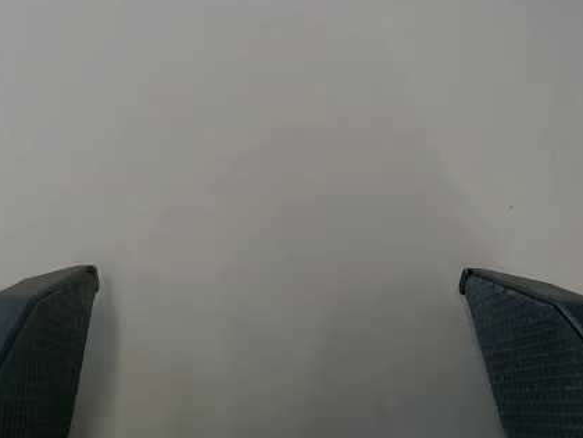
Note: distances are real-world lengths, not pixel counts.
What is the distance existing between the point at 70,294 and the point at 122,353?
21 mm

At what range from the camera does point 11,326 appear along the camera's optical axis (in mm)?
65

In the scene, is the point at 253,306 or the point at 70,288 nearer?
the point at 70,288

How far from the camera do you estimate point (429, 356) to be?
0.103 meters

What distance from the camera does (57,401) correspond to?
7.3 cm

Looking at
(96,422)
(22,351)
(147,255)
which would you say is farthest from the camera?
(147,255)

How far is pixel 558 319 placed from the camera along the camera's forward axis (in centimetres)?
7.7

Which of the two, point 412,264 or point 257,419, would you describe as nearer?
point 257,419

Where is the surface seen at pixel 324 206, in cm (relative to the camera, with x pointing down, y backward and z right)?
(-0.3, -12.4, 0.7)

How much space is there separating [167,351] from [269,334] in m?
0.019

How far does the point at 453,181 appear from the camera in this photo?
0.436ft

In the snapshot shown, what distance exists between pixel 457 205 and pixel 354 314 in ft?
0.130

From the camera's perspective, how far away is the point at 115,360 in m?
0.095

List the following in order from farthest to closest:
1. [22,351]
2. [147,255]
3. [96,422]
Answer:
[147,255] → [96,422] → [22,351]

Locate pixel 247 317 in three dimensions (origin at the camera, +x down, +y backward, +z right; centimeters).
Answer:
(1.9, -10.2, -0.8)

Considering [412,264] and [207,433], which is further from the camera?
[412,264]

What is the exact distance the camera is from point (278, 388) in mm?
95

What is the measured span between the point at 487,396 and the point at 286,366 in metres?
0.036

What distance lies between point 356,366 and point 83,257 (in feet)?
0.189

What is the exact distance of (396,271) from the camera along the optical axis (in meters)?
0.112

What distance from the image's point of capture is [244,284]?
107 millimetres

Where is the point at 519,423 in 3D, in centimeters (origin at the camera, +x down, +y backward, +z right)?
(3.0, -8.2, 3.3)

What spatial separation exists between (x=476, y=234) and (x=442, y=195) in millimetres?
13
